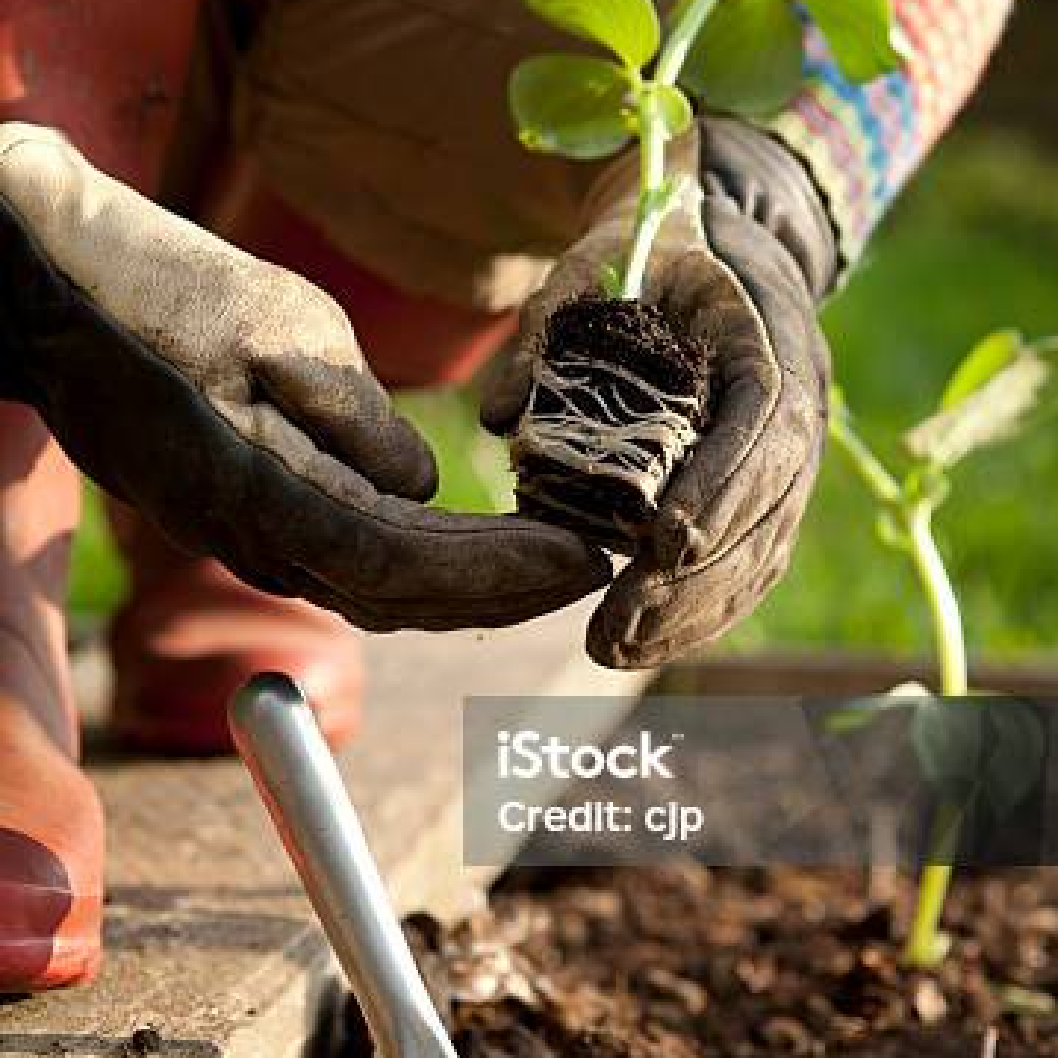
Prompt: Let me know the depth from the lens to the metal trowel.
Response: 109.6 cm.

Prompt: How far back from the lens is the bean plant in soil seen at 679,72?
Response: 129.7 cm.

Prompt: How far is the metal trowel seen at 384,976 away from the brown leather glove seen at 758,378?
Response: 23.3 cm.

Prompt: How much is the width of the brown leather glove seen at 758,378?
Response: 11.0 cm.

